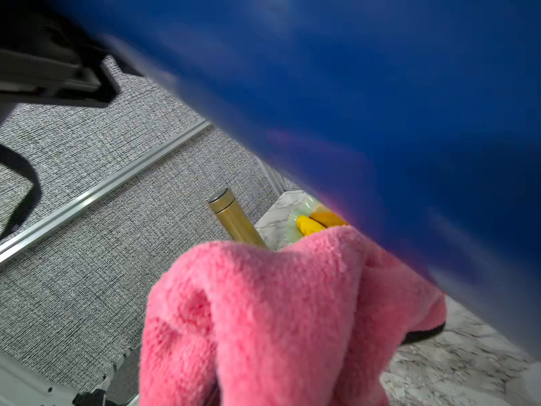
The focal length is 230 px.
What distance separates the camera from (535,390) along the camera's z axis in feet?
0.75

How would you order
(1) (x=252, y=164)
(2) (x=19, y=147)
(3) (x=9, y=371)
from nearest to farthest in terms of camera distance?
1. (3) (x=9, y=371)
2. (2) (x=19, y=147)
3. (1) (x=252, y=164)

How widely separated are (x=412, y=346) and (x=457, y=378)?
0.05m

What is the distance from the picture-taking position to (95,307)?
610mm

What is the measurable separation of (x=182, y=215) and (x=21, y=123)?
0.43 metres

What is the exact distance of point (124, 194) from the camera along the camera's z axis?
65.1 cm

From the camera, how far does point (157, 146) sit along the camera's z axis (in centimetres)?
68.0

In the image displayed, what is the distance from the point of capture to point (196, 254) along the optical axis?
65 mm

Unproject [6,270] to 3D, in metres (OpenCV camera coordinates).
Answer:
(-0.603, 0.144, 0.514)

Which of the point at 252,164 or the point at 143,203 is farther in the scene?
the point at 252,164

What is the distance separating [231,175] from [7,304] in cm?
64.3

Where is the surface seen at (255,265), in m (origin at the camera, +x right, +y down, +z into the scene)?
(-0.004, 0.016, 0.063)

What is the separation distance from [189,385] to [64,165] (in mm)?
724

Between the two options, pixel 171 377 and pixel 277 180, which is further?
pixel 277 180

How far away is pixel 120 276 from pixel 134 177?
26.8 centimetres

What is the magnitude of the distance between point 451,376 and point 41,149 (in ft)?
2.85

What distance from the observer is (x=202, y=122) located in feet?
2.51

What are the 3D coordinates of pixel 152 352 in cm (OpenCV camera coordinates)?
(-3.6, 4.2, 6.9)

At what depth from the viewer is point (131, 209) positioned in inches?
26.01

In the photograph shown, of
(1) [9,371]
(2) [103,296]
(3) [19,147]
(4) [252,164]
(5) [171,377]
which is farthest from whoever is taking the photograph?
(4) [252,164]

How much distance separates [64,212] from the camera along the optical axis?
55.8 cm

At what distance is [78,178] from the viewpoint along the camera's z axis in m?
0.58
